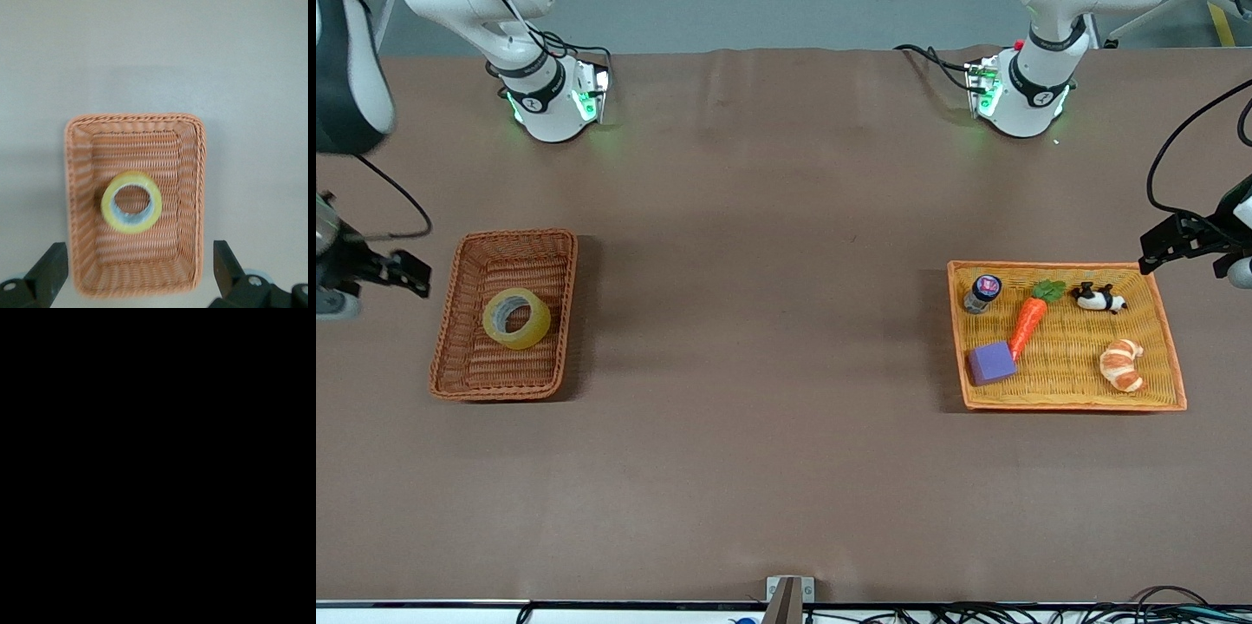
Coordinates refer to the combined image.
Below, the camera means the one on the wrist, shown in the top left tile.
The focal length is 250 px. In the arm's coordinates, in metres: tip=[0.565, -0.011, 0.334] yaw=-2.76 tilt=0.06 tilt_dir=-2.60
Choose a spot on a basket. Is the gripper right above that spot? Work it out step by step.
Basket: pixel (189, 192)
Going straight down, the gripper lands at: (140, 167)
Gap right in the image ~ 0.093 m
Gap up in the image ~ -0.045 m
Image right, in the arm's axes = (cos(yaw), sin(yaw)) = (cos(-2.76), sin(-2.76)) = (-0.928, -0.372)
Image up, in the arm's axes = (-sin(yaw), cos(yaw)) = (0.372, -0.928)
Move = gap right * image right + gap up * image up = 0.093 * (-0.928, -0.372) + (-0.045) * (0.372, -0.928) = (-0.103, 0.007) m
New position = tip + move = (0.565, -0.011) + (-0.103, 0.007) = (0.462, -0.004) m
Distance to move = sqrt((-0.103)**2 + 0.007**2) = 0.103 m
Lined up (within 0.02 m)? 0.103 >= 0.02, so no
